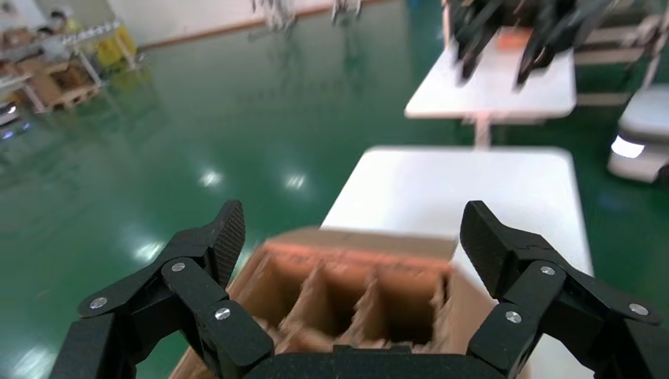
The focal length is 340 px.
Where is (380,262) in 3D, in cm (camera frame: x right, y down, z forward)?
(5.2, 7.8, 39.1)

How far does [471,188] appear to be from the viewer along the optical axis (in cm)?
81.1

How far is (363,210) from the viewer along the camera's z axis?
0.842 metres

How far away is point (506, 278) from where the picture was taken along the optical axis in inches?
4.87

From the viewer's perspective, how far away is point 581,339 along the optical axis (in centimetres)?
9.9

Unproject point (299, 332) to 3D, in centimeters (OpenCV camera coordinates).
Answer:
(-3.8, 15.1, 37.1)

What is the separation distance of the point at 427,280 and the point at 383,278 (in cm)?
5.1

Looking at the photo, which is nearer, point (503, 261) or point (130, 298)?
point (130, 298)

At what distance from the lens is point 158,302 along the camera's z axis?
9.8 cm

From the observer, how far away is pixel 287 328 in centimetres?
37.1

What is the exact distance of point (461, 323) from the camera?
320 millimetres

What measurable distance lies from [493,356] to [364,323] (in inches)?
12.41

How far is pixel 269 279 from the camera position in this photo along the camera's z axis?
0.464 meters

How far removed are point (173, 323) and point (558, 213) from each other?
0.773 meters

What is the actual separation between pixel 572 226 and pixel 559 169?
17.7 cm

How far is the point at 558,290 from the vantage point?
0.313 ft

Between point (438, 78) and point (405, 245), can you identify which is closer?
point (405, 245)

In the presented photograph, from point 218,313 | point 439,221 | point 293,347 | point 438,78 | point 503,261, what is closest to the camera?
point 218,313

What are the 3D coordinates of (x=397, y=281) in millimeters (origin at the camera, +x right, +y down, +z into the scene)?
(71, 100, 391)

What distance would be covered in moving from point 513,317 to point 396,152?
924mm

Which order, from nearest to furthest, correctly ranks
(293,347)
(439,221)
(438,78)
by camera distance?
(293,347), (439,221), (438,78)

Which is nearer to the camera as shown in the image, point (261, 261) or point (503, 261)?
point (503, 261)

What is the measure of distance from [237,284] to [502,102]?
3.189 feet
